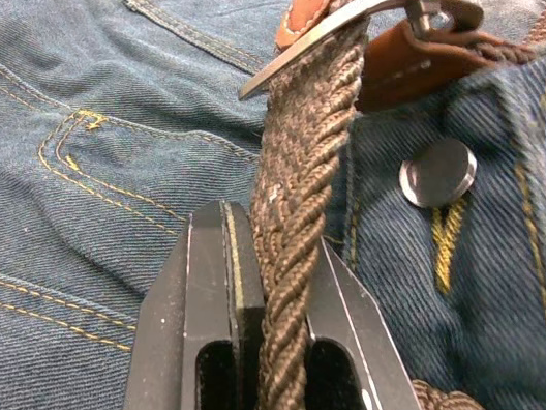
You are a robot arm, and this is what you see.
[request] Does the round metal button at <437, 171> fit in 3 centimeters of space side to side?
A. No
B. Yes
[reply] B. Yes
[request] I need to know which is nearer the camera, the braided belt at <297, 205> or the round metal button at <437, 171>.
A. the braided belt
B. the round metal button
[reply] A. the braided belt
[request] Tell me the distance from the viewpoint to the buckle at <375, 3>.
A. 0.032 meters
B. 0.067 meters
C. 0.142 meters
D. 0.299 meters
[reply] B. 0.067 meters
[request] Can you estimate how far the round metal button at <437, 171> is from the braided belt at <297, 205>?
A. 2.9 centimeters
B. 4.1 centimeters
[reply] B. 4.1 centimeters
